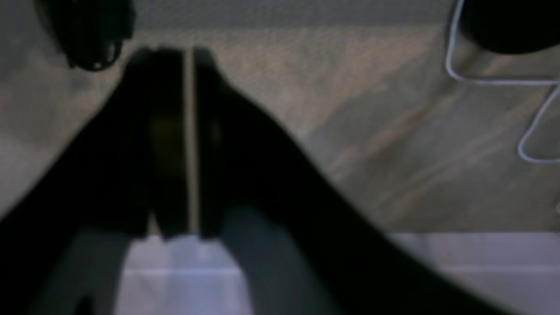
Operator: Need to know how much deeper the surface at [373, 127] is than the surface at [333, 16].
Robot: It's 0.215 m farther away.
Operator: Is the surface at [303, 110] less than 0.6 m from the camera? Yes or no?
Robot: No.
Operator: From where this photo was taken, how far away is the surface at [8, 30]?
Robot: That's 0.585 m.
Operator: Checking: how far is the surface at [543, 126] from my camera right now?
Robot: Around 0.971 m.
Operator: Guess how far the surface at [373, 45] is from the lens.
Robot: About 0.722 m from the camera.
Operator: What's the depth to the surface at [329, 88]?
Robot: It's 0.774 m away.
